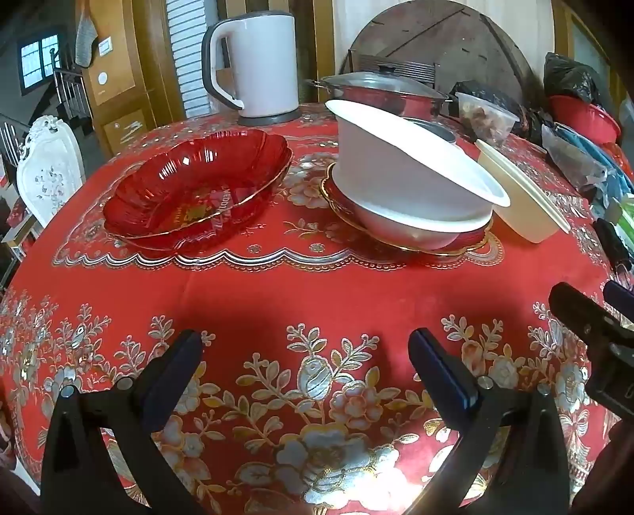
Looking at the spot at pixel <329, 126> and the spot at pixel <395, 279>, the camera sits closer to the spot at pixel <395, 279>.
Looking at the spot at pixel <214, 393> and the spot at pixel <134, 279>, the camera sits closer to the spot at pixel <214, 393>.
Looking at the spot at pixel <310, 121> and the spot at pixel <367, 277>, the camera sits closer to the spot at pixel <367, 277>.
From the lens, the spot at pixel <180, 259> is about 193 mm away.
